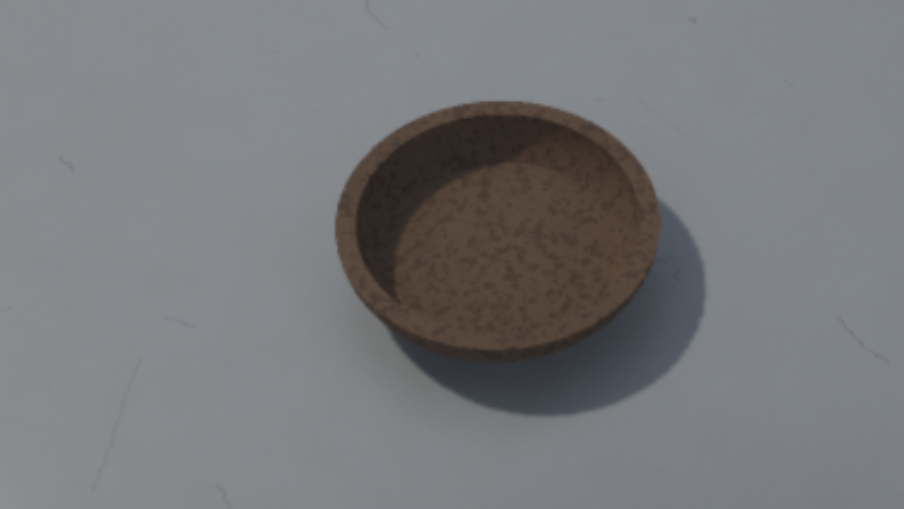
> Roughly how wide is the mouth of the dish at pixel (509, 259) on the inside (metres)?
0.053 meters.
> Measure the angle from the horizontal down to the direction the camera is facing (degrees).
51°.
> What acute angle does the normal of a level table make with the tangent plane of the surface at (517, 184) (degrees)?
90°.
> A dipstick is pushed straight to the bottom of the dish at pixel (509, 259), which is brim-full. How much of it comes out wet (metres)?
0.010 meters.
